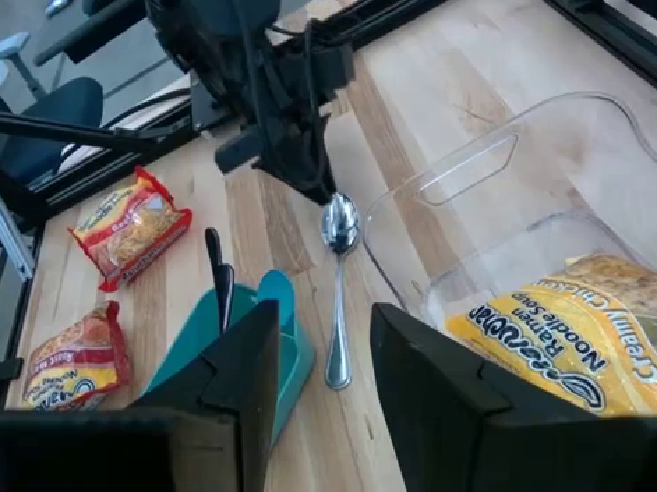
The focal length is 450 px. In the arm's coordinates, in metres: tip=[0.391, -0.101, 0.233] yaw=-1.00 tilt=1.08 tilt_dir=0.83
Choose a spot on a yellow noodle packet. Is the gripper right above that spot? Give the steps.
Yellow noodle packet: at (576, 332)
Spot straight below the gripper: (468, 485)
Error right in the picture ≈ 0.078 m
Error up in the picture ≈ 0.053 m
Picture right, in the arm's axes = (cos(yaw), sin(yaw)) = (cos(-1.00), sin(-1.00)) = (0.540, -0.841)
Picture up, in the arm's axes = (-sin(yaw), cos(yaw)) = (0.841, 0.540)
Move = error right · picture right + error up · picture up = 0.078 · (0.540, -0.841) + 0.053 · (0.841, 0.540) = (0.087, -0.037) m
Target = tip + move = (0.391, -0.101) + (0.087, -0.037) = (0.478, -0.138) m
Distance to move = √(0.087² + (-0.037)²) = 0.095 m
Lined up (within 0.02 m)? 0.095 ≥ 0.02, so no
